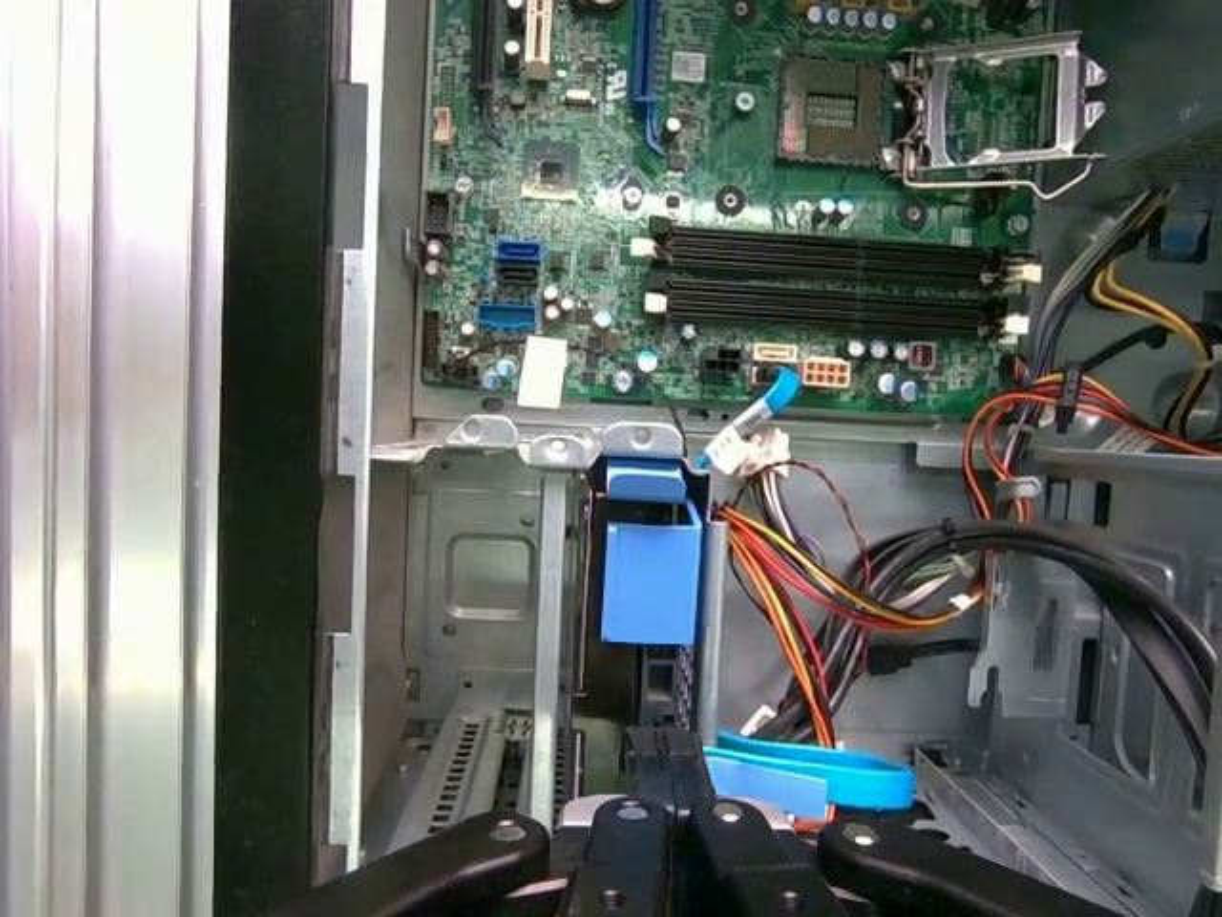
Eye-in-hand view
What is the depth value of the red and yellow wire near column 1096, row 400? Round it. 27cm
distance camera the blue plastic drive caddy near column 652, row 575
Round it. 16cm
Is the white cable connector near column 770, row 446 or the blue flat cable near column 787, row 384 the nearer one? the blue flat cable
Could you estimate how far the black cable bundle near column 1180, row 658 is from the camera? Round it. 21cm
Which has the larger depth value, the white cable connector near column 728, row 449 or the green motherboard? the green motherboard
